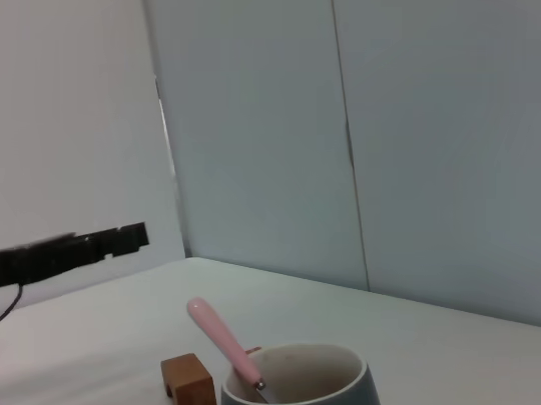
camera-to-spot at pixel [121, 63] distance:
970 mm
distance the spot at pixel [370, 55] to the spot at pixel [333, 12]:
72 mm
the spot at pixel [121, 63] to the spot at pixel [280, 320] dist:
520 mm
lens-to-spot at pixel [388, 148] distance:
653 mm
measured depth of the spot at pixel [16, 143]:
882 mm
